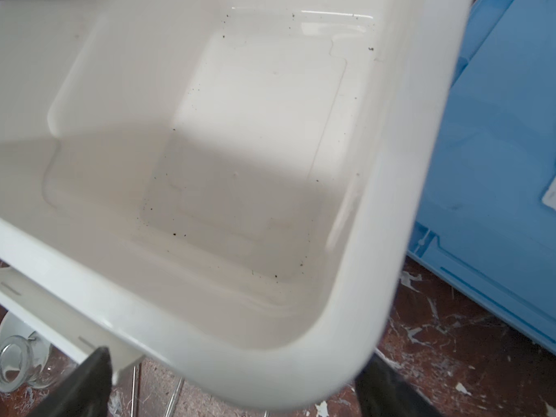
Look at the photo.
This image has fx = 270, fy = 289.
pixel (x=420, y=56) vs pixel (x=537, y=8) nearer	pixel (x=420, y=56)
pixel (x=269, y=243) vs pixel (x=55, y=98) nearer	pixel (x=55, y=98)
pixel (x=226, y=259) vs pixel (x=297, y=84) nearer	pixel (x=226, y=259)
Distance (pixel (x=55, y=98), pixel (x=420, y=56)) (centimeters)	22.1
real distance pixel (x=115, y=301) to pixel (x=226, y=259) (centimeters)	17.4
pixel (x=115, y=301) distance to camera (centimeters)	7.9
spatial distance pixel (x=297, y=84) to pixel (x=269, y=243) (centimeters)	15.7
